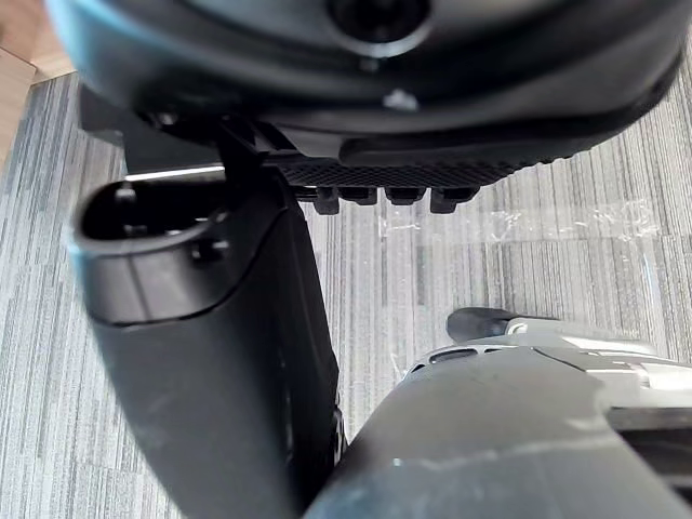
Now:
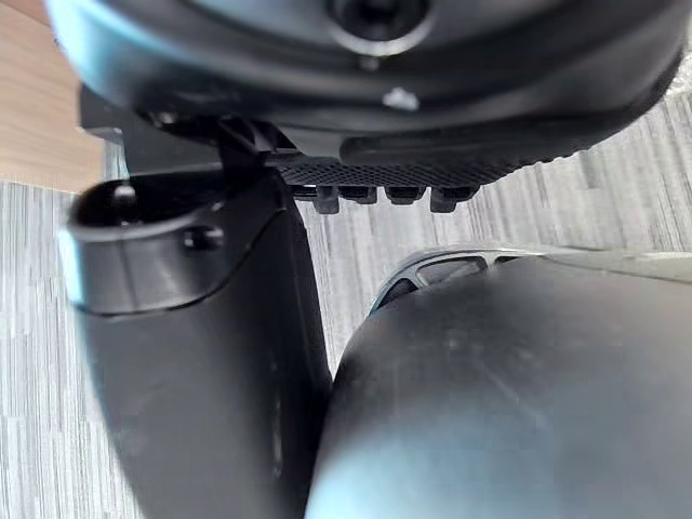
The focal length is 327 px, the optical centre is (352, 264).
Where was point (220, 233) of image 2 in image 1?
moved
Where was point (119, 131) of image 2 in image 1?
on the gripper
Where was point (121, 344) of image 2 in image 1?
moved
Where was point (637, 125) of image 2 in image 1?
[466, 246]
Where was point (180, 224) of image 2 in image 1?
moved
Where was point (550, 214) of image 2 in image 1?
[392, 306]
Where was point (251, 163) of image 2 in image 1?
on the gripper
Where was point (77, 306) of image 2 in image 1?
on the gripper
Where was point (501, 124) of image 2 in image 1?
on the gripper
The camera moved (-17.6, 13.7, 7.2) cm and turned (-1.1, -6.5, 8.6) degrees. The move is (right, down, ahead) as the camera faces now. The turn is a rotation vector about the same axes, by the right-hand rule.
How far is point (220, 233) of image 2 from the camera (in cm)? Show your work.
Same point in image 1: it moved, so can't triangulate
Depth by eye ≈ 4.1 cm
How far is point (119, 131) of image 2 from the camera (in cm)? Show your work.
Same point in image 1: it moves with the camera, so can't triangulate
Depth by eye ≈ 4.2 cm
